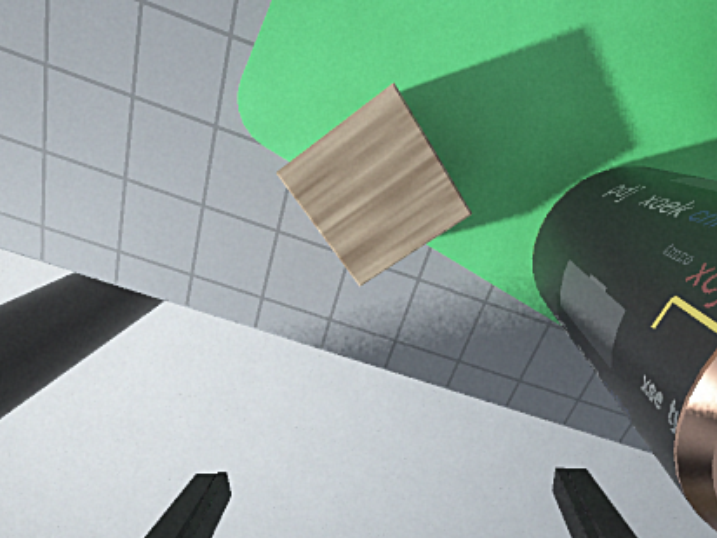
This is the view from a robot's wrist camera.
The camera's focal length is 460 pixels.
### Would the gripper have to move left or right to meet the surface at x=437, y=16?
right

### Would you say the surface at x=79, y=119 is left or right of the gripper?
left

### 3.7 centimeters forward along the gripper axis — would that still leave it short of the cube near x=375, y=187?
yes

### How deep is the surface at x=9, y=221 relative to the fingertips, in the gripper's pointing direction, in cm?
10.4 centimeters

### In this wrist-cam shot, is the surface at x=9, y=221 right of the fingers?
no

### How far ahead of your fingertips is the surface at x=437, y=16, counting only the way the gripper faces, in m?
0.096 meters

